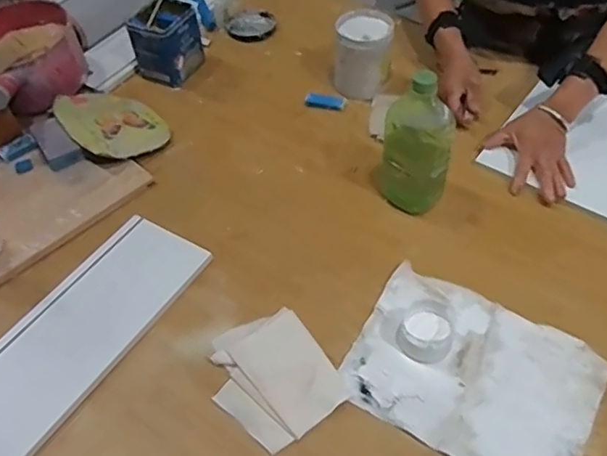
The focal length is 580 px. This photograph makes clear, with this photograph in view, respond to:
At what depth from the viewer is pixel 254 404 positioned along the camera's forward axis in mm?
666

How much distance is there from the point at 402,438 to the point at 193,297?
1.068 feet

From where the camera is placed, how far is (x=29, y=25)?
110.5 cm

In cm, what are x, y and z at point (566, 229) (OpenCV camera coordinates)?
(38.1, 0.2, 83.3)

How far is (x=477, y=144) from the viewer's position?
943mm

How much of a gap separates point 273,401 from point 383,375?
135mm

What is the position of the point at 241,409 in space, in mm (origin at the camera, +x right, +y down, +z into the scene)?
(-70, 208, 663)

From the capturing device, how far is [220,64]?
1143 mm

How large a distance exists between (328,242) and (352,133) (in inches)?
9.85

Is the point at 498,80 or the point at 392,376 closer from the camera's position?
the point at 392,376

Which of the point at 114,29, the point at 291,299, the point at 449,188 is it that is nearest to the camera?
the point at 291,299

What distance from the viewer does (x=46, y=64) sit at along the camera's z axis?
0.992m

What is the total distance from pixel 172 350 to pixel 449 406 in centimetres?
33.9

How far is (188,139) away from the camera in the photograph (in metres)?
0.985

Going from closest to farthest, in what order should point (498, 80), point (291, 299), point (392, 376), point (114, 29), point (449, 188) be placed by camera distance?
point (392, 376)
point (291, 299)
point (449, 188)
point (498, 80)
point (114, 29)

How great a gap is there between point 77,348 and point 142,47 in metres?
0.583

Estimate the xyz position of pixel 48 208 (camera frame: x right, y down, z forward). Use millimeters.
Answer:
(-379, -30, 869)

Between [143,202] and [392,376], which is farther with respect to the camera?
[143,202]

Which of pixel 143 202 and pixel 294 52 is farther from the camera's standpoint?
pixel 294 52

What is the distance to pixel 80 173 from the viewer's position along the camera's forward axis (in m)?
0.922

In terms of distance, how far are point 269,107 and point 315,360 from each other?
51.7 centimetres

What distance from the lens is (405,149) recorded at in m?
0.789

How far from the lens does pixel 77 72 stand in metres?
1.055
